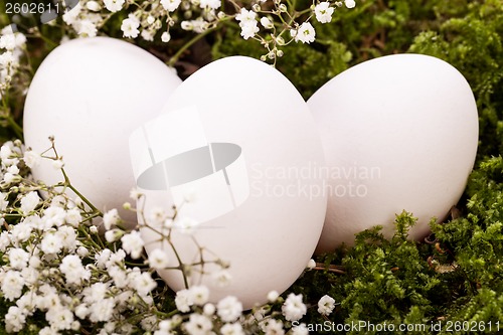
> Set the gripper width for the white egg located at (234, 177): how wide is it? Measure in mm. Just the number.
44
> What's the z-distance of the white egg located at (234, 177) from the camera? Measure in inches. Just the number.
8.9
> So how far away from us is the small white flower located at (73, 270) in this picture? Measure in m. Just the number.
0.219
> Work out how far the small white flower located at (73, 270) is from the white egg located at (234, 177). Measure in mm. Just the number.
43
